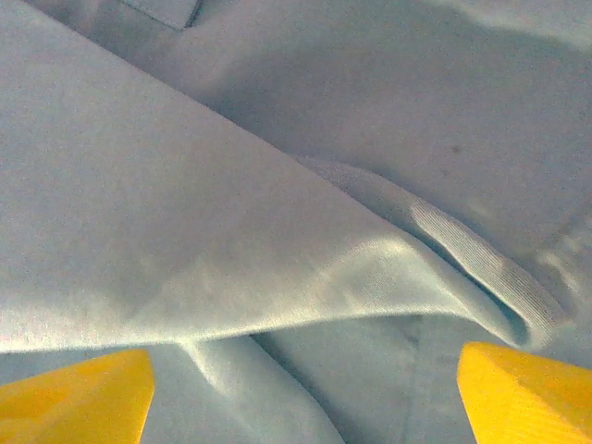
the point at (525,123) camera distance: 13.9 centimeters
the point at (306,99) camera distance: 14.6 centimeters
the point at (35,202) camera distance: 13.4 centimeters
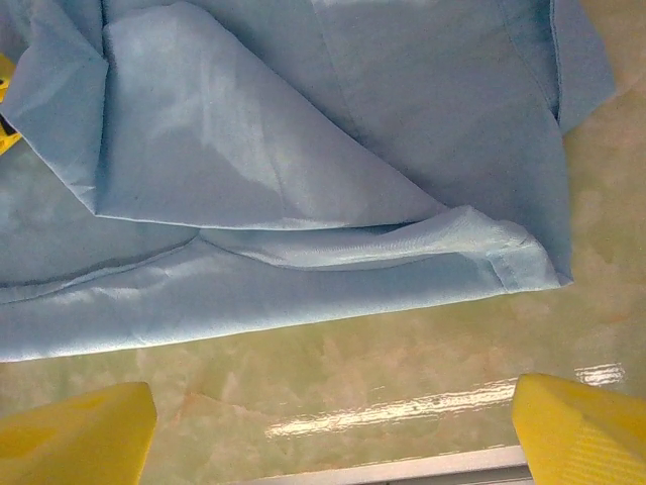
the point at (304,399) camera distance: 27.7 centimeters
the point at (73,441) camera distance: 6.6 centimeters
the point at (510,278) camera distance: 20.8 centimeters
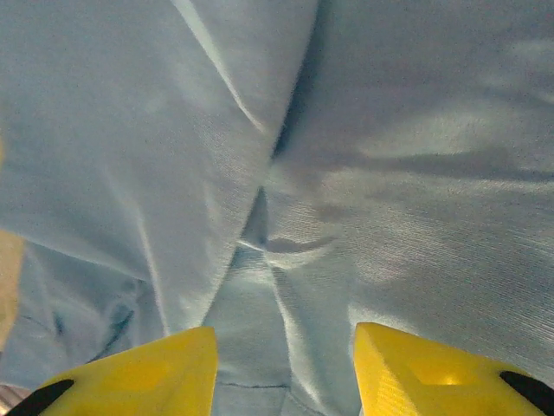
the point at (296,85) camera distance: 11.7 centimeters
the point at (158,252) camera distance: 18.3 centimeters
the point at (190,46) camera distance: 13.8 centimeters
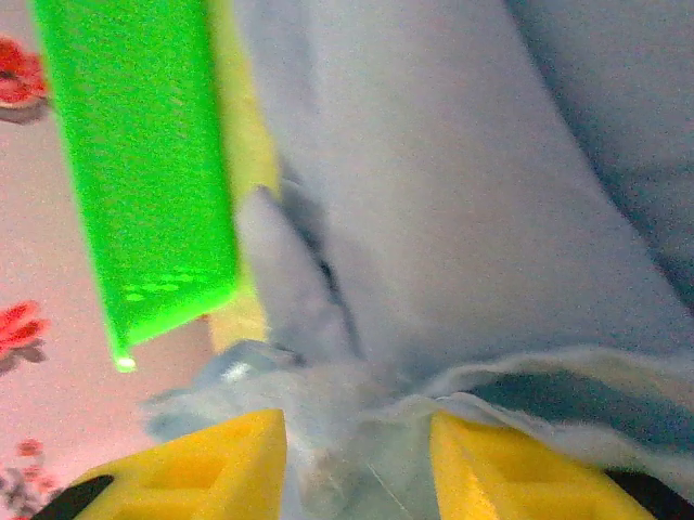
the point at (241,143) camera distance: 28.0 centimeters
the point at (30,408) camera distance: 47.0 centimeters
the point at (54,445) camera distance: 48.6 centimeters
